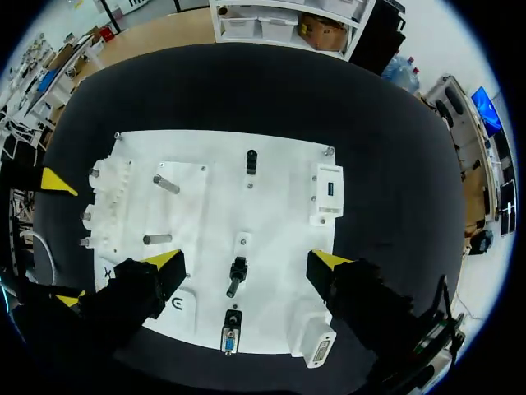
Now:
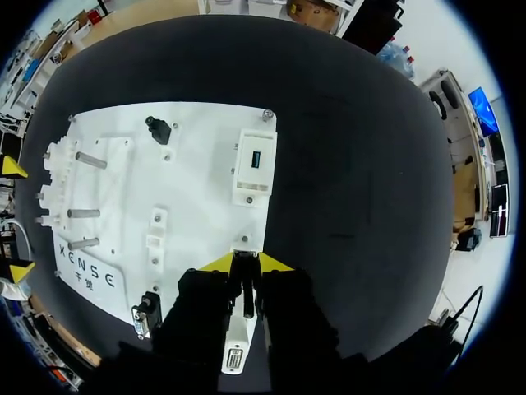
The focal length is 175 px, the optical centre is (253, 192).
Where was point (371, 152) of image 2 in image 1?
[398, 175]
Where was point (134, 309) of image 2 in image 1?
[221, 327]
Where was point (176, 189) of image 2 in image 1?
[259, 214]
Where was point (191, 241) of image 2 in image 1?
[275, 258]
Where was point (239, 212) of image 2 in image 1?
[314, 232]
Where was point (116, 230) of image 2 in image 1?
[190, 253]
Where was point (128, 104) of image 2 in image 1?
[192, 130]
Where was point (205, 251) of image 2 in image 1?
[286, 267]
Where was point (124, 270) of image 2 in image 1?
[197, 292]
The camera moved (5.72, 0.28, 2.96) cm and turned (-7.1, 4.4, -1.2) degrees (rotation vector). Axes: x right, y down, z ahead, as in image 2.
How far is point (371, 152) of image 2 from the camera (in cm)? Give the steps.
Match in image 1: (398, 175)
Lens distortion: too large to triangulate
Depth by eye ≈ 16.6 cm
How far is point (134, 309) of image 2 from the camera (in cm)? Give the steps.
Match in image 1: (221, 327)
Lens distortion: too large to triangulate
Depth by eye ≈ 9.0 cm
